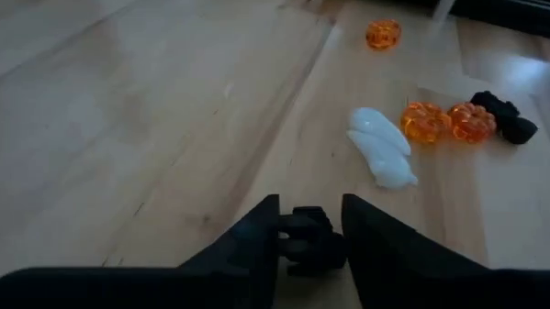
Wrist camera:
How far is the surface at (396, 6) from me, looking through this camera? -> 24.9 centimetres
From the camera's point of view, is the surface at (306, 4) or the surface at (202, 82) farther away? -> the surface at (306, 4)
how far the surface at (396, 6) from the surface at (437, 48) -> 6.4 centimetres
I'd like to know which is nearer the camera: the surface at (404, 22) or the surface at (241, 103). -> the surface at (241, 103)
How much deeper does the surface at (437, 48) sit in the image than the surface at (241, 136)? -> 7.4 centimetres
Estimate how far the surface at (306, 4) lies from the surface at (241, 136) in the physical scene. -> 15.2 centimetres
